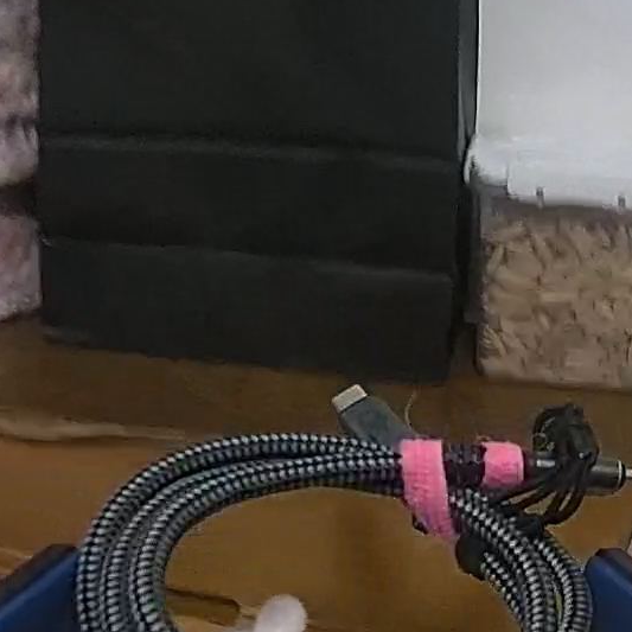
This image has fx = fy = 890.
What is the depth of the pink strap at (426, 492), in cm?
17.3
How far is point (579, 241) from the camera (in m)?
0.461
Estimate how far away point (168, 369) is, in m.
0.514
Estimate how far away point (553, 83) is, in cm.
53.9
